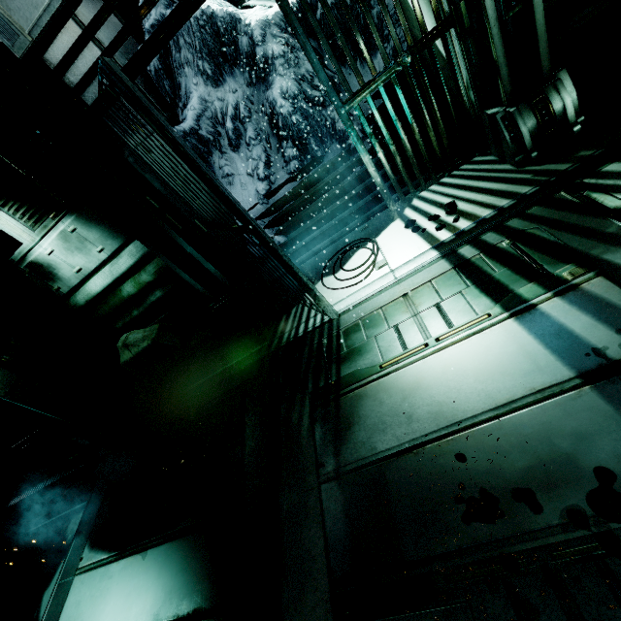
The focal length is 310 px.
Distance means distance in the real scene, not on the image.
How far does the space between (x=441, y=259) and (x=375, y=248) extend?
39.7 inches

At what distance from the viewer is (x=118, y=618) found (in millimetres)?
3016

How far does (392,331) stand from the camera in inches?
125

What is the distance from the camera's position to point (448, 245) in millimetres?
3420

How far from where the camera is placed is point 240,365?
4.39 metres

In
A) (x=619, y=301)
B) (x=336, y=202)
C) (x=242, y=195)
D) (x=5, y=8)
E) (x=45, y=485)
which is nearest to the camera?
(x=619, y=301)

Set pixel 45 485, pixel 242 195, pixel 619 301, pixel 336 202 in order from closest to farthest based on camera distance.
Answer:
pixel 619 301, pixel 336 202, pixel 242 195, pixel 45 485

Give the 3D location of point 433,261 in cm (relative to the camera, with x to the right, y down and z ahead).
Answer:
(135, -54, 341)

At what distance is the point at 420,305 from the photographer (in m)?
3.15

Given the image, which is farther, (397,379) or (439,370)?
(397,379)

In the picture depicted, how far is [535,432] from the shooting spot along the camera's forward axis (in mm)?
1993

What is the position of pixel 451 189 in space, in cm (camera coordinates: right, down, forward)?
(180, -154, 396)

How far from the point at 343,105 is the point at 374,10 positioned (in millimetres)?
1824

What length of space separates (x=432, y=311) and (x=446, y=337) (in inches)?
13.6

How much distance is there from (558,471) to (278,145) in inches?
199

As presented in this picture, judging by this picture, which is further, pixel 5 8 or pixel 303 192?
pixel 303 192

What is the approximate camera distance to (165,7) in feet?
15.6

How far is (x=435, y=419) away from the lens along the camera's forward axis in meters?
2.40

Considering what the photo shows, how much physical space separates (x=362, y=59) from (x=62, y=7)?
3.49m

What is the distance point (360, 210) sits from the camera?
470cm

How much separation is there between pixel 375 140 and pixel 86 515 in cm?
637

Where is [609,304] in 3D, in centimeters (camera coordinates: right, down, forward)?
(210, -4, 217)

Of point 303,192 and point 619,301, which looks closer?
point 619,301
